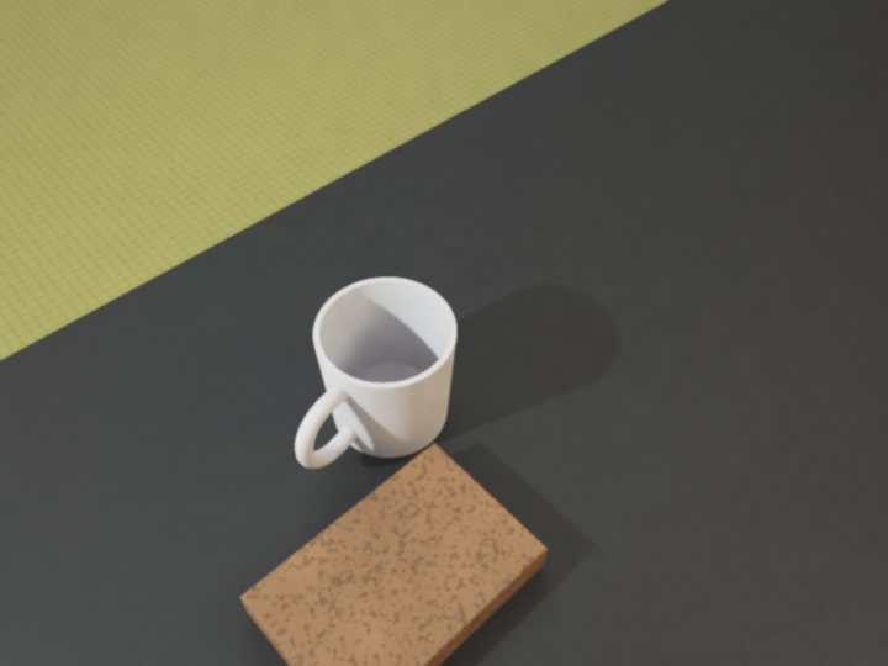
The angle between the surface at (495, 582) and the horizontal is 0°.
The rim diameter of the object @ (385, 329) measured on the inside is 76 mm.
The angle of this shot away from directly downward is 39°.
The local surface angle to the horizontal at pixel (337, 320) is 87°.
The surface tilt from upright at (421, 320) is 3°.
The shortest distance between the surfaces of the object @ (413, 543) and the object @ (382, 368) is 11 mm.
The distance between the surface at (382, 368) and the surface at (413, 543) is 138 mm.
